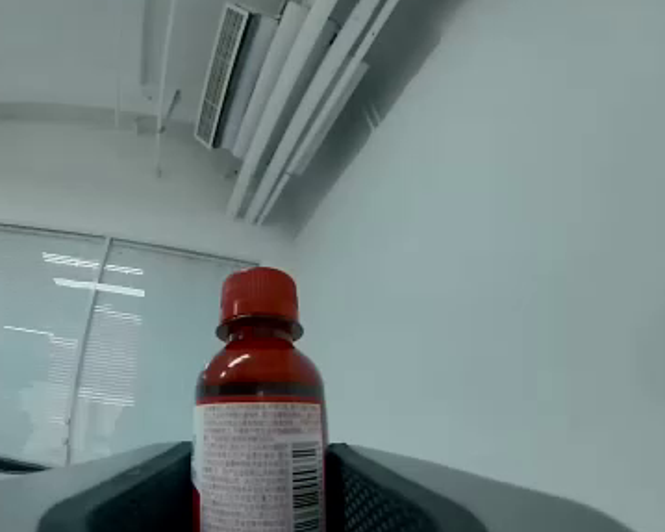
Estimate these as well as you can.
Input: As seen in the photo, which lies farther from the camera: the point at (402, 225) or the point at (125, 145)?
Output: the point at (125, 145)
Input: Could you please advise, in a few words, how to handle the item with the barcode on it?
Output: Keep upright and grip gently.
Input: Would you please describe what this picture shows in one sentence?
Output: A reddish-brown bottle with a red cap and a printed white label is between two dark gripper fingers, in a room with pale walls, glass panels and pipes near the ceiling.
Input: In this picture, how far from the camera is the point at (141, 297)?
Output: roughly 1.44 metres
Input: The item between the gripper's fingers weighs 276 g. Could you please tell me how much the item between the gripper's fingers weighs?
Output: It weighs 276 g.
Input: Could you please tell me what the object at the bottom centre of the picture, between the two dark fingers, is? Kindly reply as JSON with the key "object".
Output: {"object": "bottle"}
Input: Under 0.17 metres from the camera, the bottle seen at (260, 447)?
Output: yep
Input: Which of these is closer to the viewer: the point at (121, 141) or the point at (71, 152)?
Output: the point at (71, 152)
